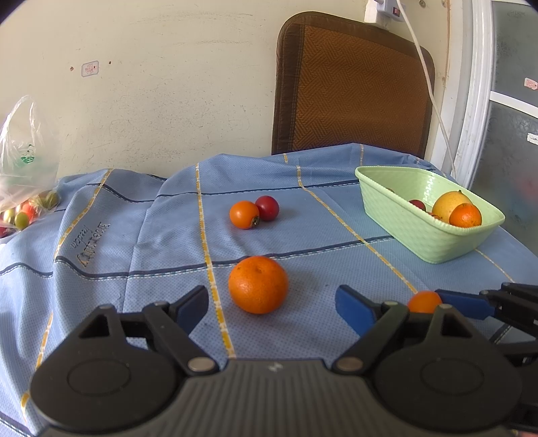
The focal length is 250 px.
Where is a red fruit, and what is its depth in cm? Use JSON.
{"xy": [267, 207], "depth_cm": 26.3}
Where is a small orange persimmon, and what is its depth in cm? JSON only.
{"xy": [244, 214], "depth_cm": 24.2}
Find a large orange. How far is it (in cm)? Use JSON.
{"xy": [258, 284], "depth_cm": 15.0}
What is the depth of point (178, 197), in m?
0.31
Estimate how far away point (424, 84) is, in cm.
40.4
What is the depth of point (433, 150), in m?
0.52
